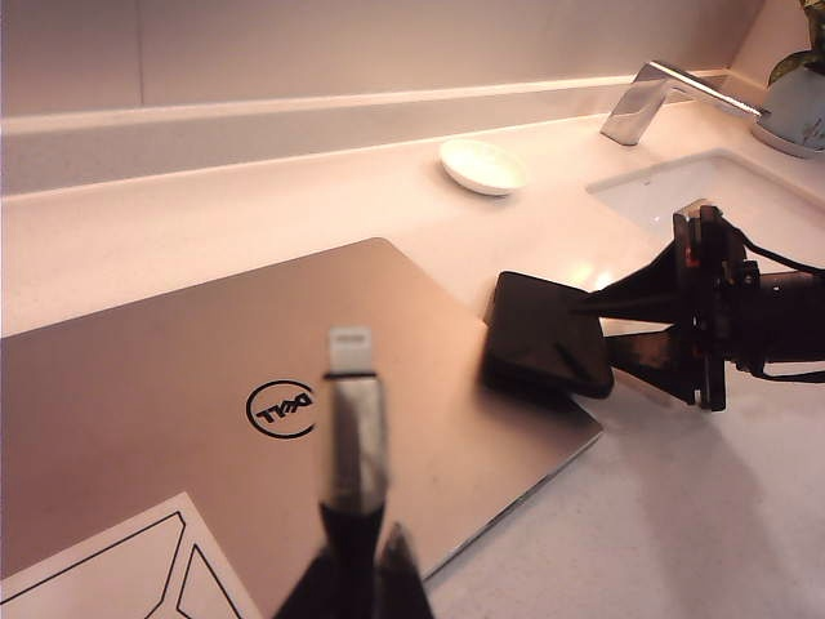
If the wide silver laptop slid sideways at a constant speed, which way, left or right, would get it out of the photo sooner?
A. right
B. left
B. left
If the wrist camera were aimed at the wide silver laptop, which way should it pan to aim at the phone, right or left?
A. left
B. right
B. right
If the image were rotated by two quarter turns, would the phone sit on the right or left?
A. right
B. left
B. left
